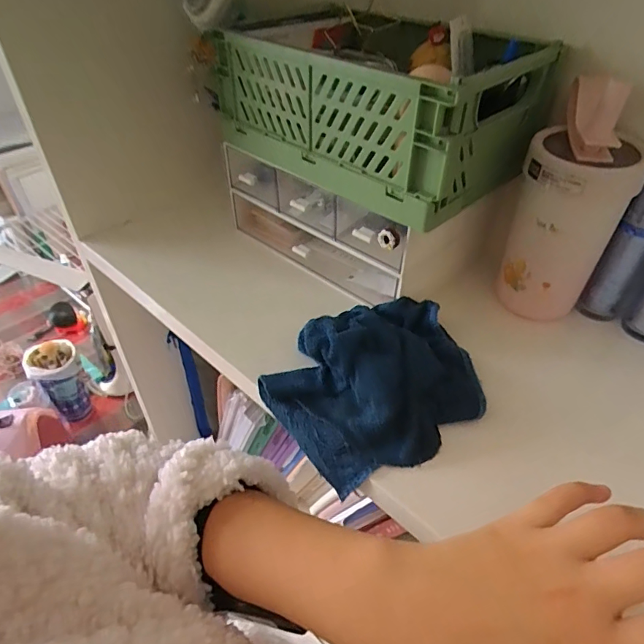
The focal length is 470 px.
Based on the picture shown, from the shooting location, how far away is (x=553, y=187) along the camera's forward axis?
341mm

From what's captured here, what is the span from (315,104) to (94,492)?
0.32 metres

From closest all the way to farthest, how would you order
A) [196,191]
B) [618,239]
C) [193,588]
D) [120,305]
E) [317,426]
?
[193,588] → [317,426] → [618,239] → [120,305] → [196,191]

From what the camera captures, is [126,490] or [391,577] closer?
[391,577]

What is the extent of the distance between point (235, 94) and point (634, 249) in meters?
0.38

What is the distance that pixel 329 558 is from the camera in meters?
0.25

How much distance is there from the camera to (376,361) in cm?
33.7

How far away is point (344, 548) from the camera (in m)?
0.26

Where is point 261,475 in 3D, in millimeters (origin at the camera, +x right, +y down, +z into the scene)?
(-43, 110, 334)

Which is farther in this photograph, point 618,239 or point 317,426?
point 618,239

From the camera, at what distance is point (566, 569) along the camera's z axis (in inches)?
8.41

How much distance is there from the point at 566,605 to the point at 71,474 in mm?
290

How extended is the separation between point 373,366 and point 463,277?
0.616 ft

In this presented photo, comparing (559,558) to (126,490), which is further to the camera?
(126,490)

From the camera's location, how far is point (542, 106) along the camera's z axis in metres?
0.38

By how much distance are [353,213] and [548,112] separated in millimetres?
184

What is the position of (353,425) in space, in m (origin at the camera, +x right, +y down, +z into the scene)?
(0.022, 0.072, 0.328)

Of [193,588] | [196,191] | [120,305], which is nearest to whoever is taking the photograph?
[193,588]

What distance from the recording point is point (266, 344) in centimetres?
65.8

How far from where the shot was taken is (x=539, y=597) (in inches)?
8.15

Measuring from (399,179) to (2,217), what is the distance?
4.212 feet

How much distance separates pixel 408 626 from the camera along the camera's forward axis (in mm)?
217

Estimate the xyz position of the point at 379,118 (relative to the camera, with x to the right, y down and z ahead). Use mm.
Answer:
(41, -144, 333)
